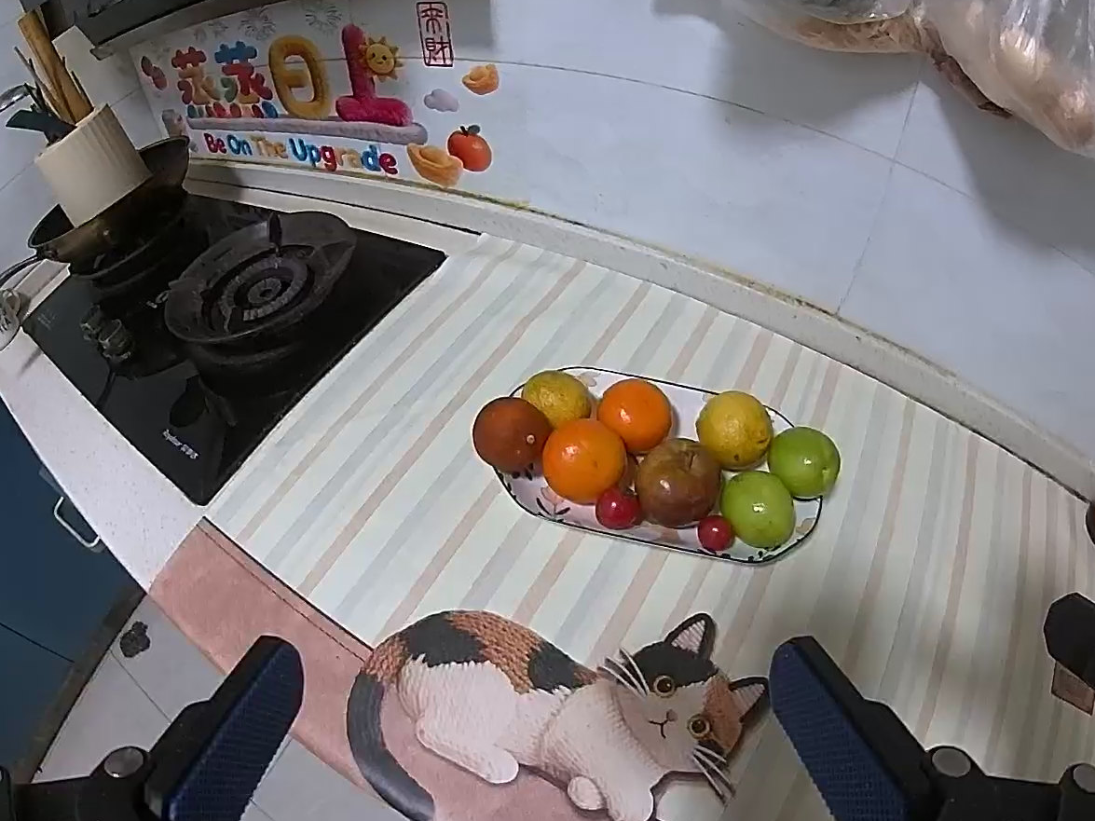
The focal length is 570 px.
Prompt: Teleop here, how wide is the brown fruit @ (x=511, y=431) so I can set the jaws, in cm?
Response: 5.3

Prompt: How far should the jaws open to grab the brown apple @ (x=677, y=481), in cm?
Response: 6.3

Prompt: how far is it the brown fruit @ (x=511, y=431) to the oval patterned plate @ (x=531, y=493)
Use cm.
Response: 6.3

